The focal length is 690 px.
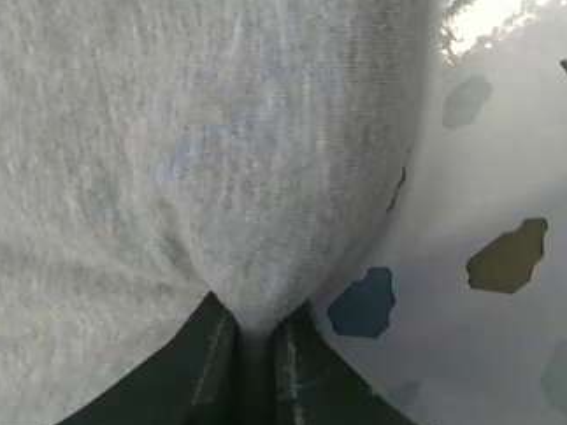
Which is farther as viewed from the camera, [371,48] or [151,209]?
[151,209]

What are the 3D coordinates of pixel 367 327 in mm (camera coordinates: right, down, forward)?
(18, 24, 146)

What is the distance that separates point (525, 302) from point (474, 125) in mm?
36

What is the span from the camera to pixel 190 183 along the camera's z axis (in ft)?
0.41

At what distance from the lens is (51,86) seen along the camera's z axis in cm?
14.8

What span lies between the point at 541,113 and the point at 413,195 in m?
0.03

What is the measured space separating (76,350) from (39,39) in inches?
2.93

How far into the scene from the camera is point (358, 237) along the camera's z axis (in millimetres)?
129

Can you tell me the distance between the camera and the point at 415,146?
135mm

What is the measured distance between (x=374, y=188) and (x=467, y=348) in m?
0.04

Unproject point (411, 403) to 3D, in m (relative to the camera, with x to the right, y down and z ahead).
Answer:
(0.027, 0.040, 0.145)

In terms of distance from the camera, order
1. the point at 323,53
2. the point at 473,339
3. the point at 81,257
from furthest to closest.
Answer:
1. the point at 81,257
2. the point at 473,339
3. the point at 323,53

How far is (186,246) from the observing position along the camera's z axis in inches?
5.23

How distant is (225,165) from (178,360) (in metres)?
0.04

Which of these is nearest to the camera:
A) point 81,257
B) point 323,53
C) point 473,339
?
point 323,53

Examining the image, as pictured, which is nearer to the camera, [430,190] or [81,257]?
[430,190]

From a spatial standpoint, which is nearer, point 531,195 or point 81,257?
point 531,195

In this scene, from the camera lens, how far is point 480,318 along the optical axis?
13.6 centimetres

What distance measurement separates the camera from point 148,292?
0.15 metres

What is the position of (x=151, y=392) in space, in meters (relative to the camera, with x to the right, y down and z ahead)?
(-0.017, 0.023, 0.089)

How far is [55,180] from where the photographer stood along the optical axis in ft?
0.50

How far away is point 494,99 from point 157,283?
0.08m

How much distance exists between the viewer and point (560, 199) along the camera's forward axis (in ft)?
0.41
